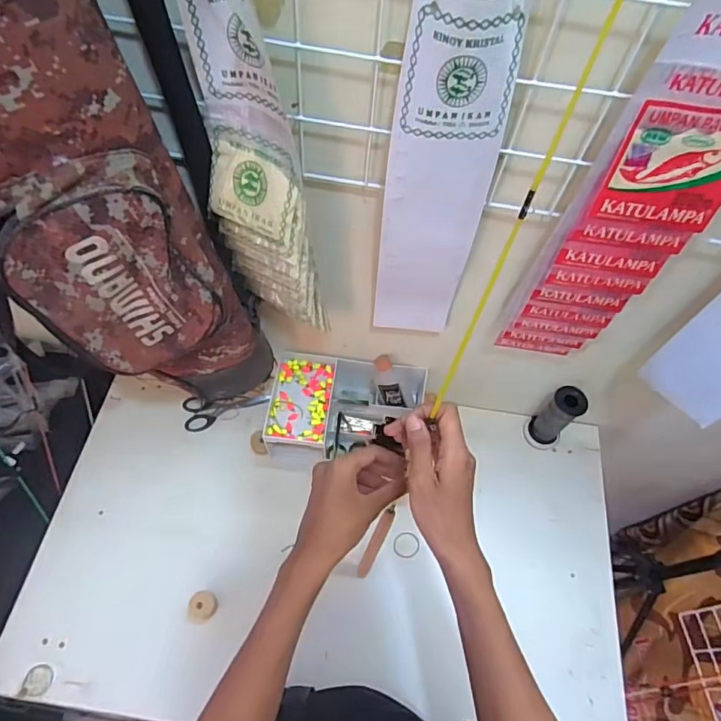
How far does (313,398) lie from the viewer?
2.439 ft

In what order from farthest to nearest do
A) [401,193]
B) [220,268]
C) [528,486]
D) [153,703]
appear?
[528,486] → [153,703] → [220,268] → [401,193]

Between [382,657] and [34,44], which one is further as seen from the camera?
[382,657]

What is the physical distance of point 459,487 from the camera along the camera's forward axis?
1.394ft

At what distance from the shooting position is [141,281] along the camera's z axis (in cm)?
46.5

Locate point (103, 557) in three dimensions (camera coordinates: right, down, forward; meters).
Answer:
(-0.364, 0.280, 0.696)

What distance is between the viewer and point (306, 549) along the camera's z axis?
44.1 centimetres

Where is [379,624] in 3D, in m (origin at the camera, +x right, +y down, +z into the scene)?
(0.026, 0.359, 0.666)

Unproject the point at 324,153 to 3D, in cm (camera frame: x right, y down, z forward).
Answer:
(-3.4, -19.1, 46.2)

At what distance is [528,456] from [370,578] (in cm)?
31.1

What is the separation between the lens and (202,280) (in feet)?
1.637

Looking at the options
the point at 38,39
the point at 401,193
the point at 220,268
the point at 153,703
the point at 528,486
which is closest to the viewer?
the point at 38,39

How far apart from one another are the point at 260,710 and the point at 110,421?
548 mm

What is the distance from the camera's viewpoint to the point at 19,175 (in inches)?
14.52

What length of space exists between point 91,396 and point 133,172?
508 mm

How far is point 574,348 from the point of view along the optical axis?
2.094 feet

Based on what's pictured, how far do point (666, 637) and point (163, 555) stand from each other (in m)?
1.067

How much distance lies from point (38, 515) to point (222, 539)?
0.849ft

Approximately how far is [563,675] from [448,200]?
629 mm

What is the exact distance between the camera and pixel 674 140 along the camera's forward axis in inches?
14.81

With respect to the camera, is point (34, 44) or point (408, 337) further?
point (408, 337)

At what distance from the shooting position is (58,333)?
1.498ft

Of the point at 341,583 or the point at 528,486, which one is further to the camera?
the point at 528,486
